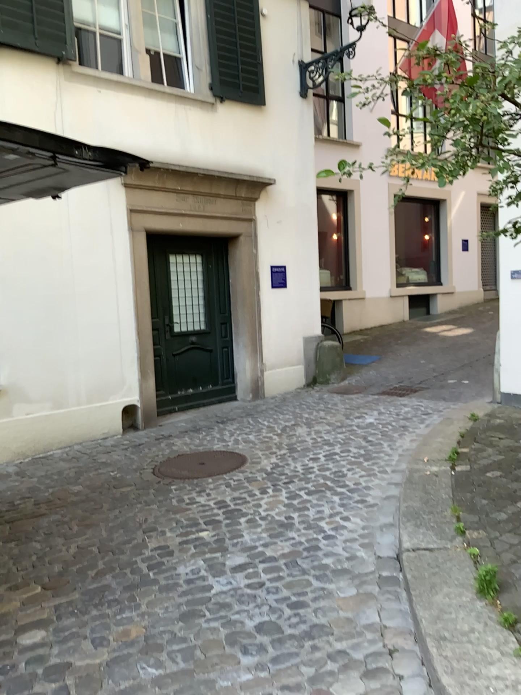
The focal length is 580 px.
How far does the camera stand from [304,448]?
4672 mm

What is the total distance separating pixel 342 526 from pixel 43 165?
2.41 meters

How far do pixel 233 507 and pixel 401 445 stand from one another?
1.60m

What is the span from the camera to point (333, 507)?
344 centimetres

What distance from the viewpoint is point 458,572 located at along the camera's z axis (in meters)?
2.44

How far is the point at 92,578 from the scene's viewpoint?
276 cm

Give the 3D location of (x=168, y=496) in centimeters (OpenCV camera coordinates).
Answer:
(-61, 99, 378)

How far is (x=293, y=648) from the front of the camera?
84.4 inches

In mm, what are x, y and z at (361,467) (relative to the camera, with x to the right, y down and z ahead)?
(708, 866, 4125)

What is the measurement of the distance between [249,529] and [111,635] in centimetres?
107

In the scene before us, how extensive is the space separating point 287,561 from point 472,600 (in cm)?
90

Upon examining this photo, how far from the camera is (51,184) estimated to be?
300 centimetres

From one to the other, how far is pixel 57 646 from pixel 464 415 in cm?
376

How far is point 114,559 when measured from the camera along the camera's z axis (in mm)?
2943

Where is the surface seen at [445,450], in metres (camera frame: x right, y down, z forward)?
(1.28, 0.74, 4.04)

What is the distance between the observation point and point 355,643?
7.09 feet

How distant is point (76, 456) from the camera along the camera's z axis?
495cm
